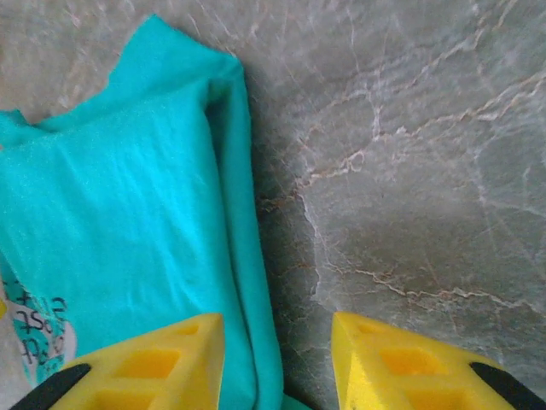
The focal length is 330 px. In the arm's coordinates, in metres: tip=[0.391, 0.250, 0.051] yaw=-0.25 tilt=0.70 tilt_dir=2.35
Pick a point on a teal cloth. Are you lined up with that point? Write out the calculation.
Teal cloth: pixel (128, 215)
Where the gripper would land, going straight down: (329, 292)
Offset right in the picture ≈ -0.078 m
Offset up in the picture ≈ 0.023 m
Picture right, in the arm's axes = (cos(yaw), sin(yaw)) = (cos(-0.25), sin(-0.25)) = (0.969, -0.247)
Picture up, in the arm's axes = (-sin(yaw), cos(yaw)) = (0.247, 0.969)
Move = offset right × picture right + offset up × picture up = -0.078 × (0.969, -0.247) + 0.023 × (0.247, 0.969) = (-0.070, 0.042) m
New position = tip + move = (0.391, 0.250) + (-0.070, 0.042) = (0.321, 0.292) m
Distance to move = √((-0.070)² + 0.042²) = 0.082 m
Lined up (within 0.02 m)? 0.082 ≥ 0.02, so no
